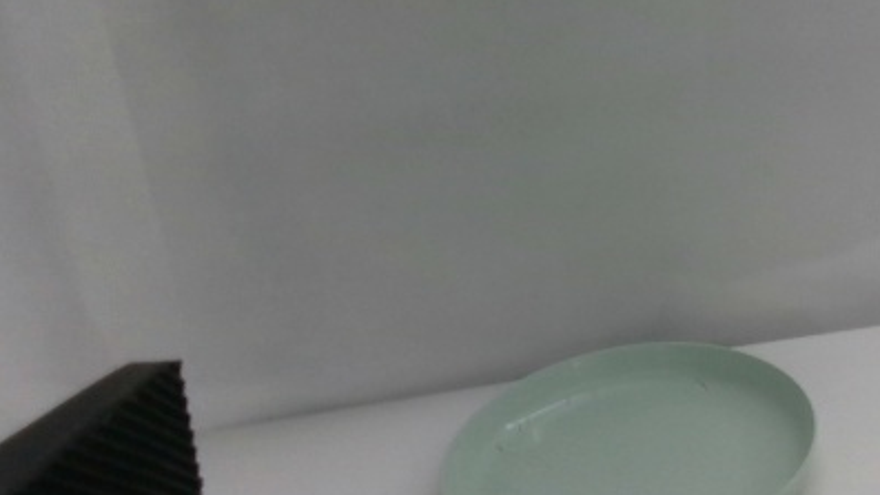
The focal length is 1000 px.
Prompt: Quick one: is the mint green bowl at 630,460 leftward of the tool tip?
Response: no

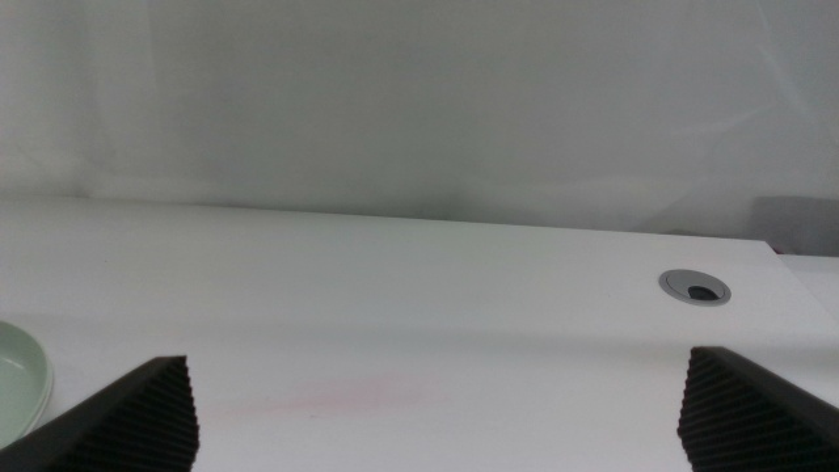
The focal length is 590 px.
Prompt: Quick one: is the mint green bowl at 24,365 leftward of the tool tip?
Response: yes

